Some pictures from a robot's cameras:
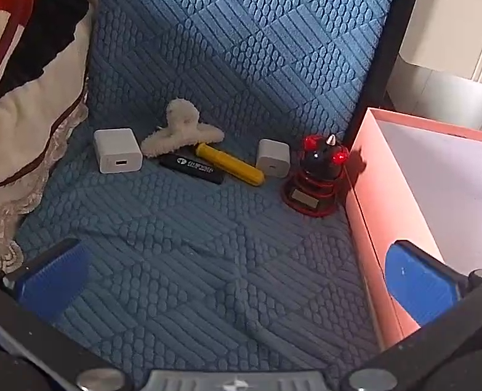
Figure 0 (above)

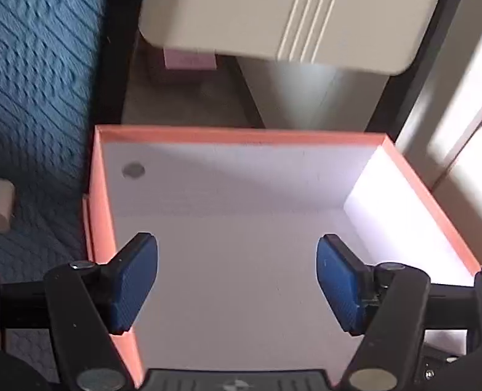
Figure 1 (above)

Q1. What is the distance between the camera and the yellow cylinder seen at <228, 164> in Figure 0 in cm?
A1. 58.4 cm from the camera.

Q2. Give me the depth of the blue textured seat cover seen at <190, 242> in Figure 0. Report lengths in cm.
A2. It's 47.8 cm away.

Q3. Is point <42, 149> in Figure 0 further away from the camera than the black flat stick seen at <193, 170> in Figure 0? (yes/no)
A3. No

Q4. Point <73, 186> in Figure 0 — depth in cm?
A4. Looks like 49.7 cm.

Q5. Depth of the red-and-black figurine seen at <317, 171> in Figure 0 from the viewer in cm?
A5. The camera is 55.2 cm from the red-and-black figurine seen at <317, 171> in Figure 0.

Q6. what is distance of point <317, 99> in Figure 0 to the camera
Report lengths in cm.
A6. Roughly 59.4 cm.

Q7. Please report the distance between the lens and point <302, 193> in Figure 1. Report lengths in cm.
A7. It's 51.0 cm away.

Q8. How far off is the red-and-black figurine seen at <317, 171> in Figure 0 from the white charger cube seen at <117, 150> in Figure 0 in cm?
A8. approx 24.0 cm

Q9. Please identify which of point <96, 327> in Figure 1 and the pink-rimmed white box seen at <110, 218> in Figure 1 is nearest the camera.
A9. Point <96, 327> in Figure 1 sits closer.

